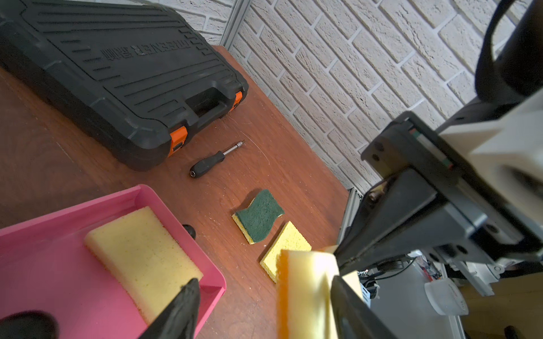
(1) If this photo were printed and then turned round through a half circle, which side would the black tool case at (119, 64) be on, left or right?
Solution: right
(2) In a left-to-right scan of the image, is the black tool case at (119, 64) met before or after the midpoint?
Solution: before
